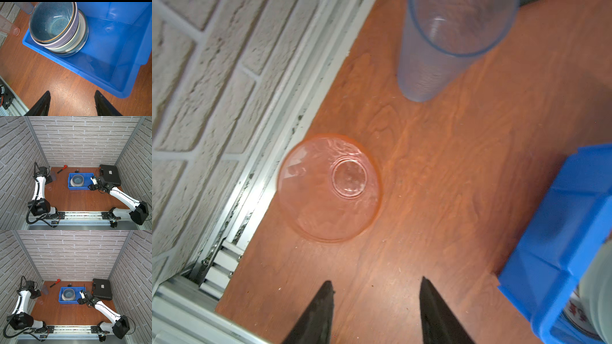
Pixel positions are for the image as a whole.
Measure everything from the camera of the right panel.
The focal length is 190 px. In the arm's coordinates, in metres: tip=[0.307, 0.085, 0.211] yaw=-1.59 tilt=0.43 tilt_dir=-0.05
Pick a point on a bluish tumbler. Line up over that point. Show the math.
Bluish tumbler: pixel (435, 59)
Where the gripper would land: (373, 209)
Error right in the image: about 0.050 m
Error up in the image: about 0.141 m
Image right, in the arm's axes = (cos(yaw), sin(yaw)) = (cos(-1.59), sin(-1.59)) = (-0.019, -1.000)
Image up, in the arm's axes = (-sin(yaw), cos(yaw)) = (1.000, -0.019)
Move = error right * image right + error up * image up = 0.050 * (-0.019, -1.000) + 0.141 * (1.000, -0.019) = (0.140, -0.053) m
Target = tip + move = (0.307, 0.085) + (0.140, -0.053) = (0.447, 0.032) m
Distance to move = sqrt(0.140^2 + (-0.053)^2) = 0.150 m
Lined up already (within 0.02 m)? 0.150 >= 0.02, so no
